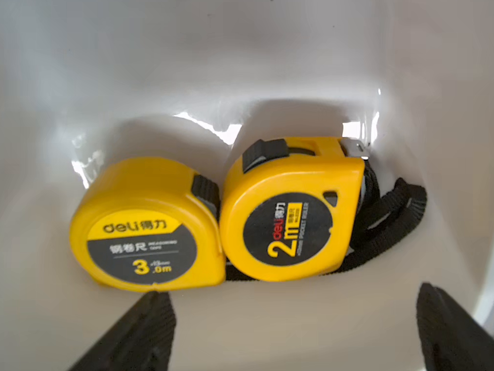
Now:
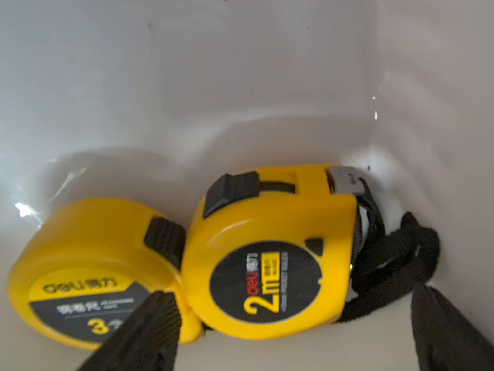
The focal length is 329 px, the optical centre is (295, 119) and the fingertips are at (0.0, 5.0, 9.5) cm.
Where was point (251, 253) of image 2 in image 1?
[280, 203]
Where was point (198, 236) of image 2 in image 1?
[238, 187]
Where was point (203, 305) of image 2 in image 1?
[235, 247]
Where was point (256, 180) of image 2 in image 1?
[284, 145]
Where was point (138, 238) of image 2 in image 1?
[187, 187]
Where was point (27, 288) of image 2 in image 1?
[89, 227]
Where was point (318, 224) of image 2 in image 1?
[335, 180]
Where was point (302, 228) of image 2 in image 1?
[322, 183]
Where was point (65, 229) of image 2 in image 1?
[124, 178]
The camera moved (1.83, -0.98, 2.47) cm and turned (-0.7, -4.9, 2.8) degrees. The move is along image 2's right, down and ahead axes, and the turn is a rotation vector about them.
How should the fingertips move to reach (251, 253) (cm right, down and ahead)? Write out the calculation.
Match in image 1: (280, 203)
Lens distortion: small
Corrected for the turn = (280, 203) rotated by (0.7, 4.9, -2.8) degrees = (312, 199)
Disparity in x = 312 - 251 = 61 px
Pixels from centre = 312 - 295 = 17 px
Depth = (focal length * move right - pixels from centre * move ahead) / disparity = (329 * 1.83 - 17 * 2.47) / 61 = (602.07 - 41.99) / 61 = 560.08 / 61 = 9.2 cm
Right of the camera ≈ -1.2 cm
Down from the camera ≈ 3.5 cm
Offset = (right, down, depth) - fingertips = (-1.2, 3.5, 9.2) - (0.0, 5.0, 9.5) = (-1.2, -1.5, -0.3) cm
Would the fingertips close on that exact spot? maybe
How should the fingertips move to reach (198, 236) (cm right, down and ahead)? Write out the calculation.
Match in image 1: (238, 187)
Lens distortion: small
Corrected for the turn = (238, 187) rotated by (0.7, 4.9, -2.8) degrees = (270, 184)
Disparity in x = 270 - 198 = 72 px
Pixels from centre = 270 - 295 = -25 px
Depth = (focal length * move right - pixels from centre * move ahead) / disparity = (329 * 1.83 - (-25) * 2.47) / 72 = (602.07 - (-61.75)) / 72 = 663.82 / 72 = 9.2 cm
Right of the camera ≈ -2.7 cm
Down from the camera ≈ 3.1 cm
Offset = (right, down, depth) - fingertips = (-2.7, 3.1, 9.2) - (0.0, 5.0, 9.5) = (-2.7, -1.9, -0.3) cm
Would the fingertips close on that exact spot? no
